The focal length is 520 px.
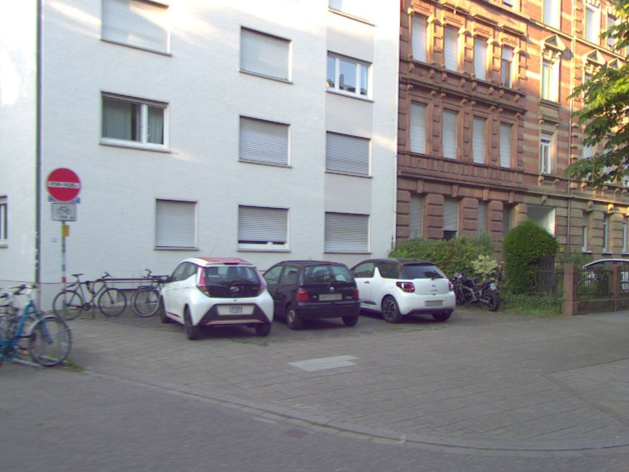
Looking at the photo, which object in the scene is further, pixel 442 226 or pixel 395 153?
pixel 442 226

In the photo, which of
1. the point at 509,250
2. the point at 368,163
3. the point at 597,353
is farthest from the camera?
the point at 368,163

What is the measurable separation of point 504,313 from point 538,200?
1452 centimetres

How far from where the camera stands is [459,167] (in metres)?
23.0

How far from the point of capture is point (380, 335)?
10068 millimetres

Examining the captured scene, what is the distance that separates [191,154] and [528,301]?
35.4 feet

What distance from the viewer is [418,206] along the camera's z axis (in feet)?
72.0

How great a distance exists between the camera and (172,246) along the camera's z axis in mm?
15136

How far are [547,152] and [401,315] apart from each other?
18.0m

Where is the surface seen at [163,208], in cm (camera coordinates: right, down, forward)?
(-452, -78, 1506)

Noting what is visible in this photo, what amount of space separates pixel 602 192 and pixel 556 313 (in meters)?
19.0

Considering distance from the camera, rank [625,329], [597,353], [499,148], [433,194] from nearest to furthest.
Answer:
1. [597,353]
2. [625,329]
3. [433,194]
4. [499,148]

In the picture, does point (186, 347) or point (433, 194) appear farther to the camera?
point (433, 194)

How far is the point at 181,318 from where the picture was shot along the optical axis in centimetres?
962

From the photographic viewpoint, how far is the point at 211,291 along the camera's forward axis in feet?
30.2

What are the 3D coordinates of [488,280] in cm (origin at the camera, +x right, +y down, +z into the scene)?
(495, 124, 1531)

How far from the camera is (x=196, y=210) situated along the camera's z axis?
15.6 metres

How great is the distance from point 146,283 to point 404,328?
6317 mm

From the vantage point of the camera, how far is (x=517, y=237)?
16.0 meters

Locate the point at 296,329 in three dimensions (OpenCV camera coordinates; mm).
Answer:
(-387, 1835, 10519)

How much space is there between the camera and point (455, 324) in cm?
1177

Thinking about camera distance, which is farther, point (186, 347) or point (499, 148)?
point (499, 148)

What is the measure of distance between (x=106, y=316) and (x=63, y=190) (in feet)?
12.2
